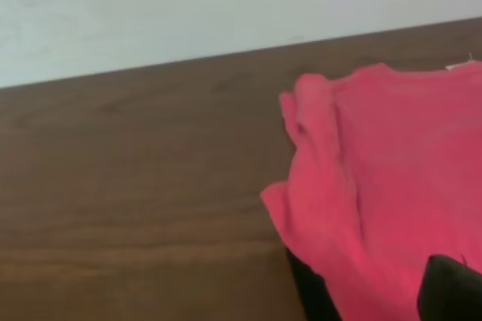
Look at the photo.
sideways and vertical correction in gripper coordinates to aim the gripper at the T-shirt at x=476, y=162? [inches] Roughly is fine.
Move the gripper 9 in to the right and 4 in down.
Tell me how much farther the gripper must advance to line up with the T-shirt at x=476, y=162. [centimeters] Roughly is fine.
24 cm.
